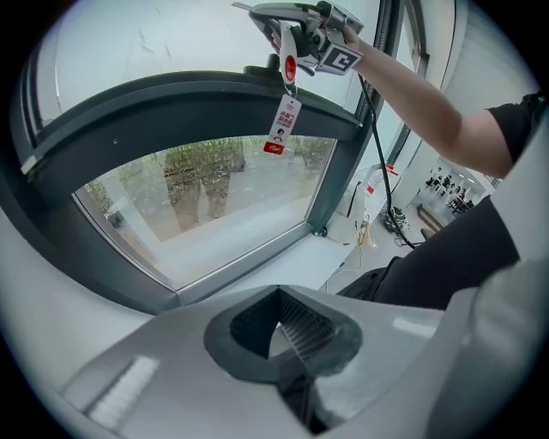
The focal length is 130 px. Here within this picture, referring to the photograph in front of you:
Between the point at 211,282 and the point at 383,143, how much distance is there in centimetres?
185.7

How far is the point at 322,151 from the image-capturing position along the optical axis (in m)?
0.548

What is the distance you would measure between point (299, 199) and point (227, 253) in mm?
473

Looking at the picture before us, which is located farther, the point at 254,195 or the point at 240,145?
the point at 254,195

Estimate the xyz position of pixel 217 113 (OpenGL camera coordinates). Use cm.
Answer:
(-8.7, 15.9, -14.8)

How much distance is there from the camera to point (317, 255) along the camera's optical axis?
0.770 metres

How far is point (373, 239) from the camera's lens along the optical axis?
1.433 m

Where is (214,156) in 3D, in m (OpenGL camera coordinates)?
(-0.160, 0.164, -0.291)

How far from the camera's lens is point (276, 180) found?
50.2 centimetres

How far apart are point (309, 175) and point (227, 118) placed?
519mm

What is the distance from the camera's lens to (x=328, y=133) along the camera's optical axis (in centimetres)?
33.6

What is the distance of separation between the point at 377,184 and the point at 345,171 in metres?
0.914

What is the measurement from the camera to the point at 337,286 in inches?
40.12

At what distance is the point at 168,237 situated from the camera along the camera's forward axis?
0.332 m

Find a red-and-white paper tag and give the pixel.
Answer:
[281, 127]

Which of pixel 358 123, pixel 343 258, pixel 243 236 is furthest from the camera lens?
pixel 343 258

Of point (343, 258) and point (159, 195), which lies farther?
point (343, 258)

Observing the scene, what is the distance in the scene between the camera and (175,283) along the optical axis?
44.0 cm
